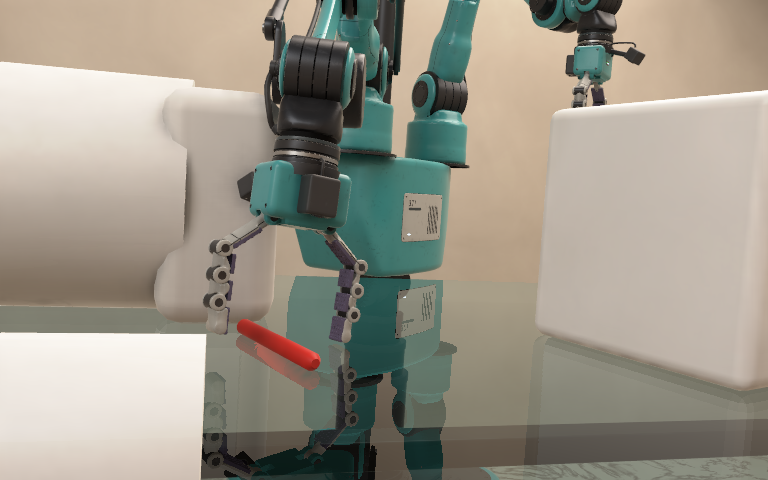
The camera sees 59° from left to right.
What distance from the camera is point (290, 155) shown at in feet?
2.06

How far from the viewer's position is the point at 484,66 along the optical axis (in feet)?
7.76

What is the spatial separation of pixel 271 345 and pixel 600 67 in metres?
0.87

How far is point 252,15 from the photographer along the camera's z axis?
7.114 feet

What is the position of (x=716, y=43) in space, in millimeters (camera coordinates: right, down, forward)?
(1258, -744, 2577)

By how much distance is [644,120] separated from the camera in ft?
2.18

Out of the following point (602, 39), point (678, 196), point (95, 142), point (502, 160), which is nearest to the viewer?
point (678, 196)

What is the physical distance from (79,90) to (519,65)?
1912 millimetres

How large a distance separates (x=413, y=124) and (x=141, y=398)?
1.43 m

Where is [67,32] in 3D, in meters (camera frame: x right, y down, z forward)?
(-0.951, -0.623, 2.046)

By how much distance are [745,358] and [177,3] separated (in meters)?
1.99

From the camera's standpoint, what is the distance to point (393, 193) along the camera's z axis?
54.81 inches

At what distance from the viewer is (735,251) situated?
58.6 cm

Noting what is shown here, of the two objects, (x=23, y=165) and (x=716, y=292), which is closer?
(x=716, y=292)

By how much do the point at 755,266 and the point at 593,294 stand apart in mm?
172

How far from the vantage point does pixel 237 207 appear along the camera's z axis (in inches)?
28.77

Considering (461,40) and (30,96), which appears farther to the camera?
(461,40)

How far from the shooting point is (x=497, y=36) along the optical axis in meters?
2.37

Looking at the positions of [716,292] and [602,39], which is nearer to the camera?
[716,292]

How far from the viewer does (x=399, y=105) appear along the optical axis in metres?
2.31

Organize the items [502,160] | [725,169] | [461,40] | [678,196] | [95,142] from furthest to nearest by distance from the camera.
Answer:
[502,160] → [461,40] → [95,142] → [678,196] → [725,169]

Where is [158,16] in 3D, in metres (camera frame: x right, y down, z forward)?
(-0.696, -0.690, 2.102)

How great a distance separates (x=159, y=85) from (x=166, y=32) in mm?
1493
